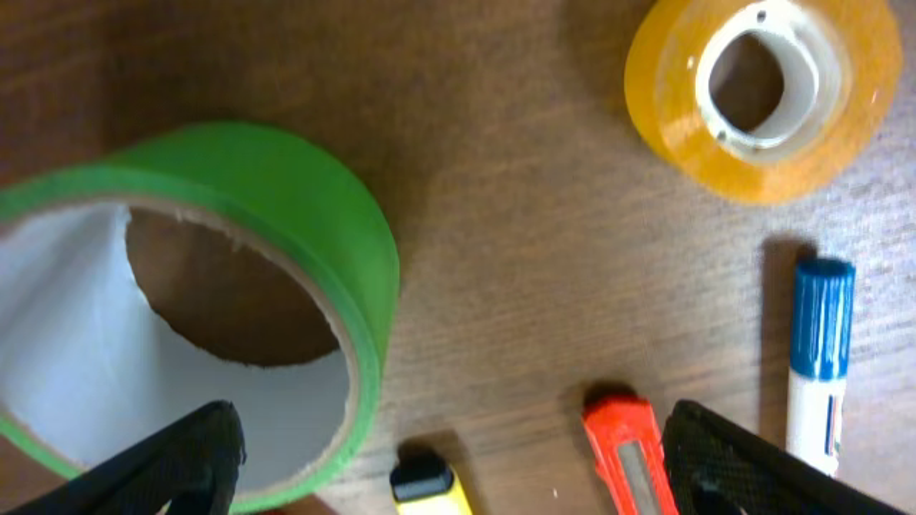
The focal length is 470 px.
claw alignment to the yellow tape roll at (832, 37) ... 3 inches to the right, 3 inches up
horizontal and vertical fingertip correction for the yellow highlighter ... 0 inches to the left, 3 inches down
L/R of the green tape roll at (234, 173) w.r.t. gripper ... Left
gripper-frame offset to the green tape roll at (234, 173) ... 2 inches to the left, 2 inches up, 1 inch forward
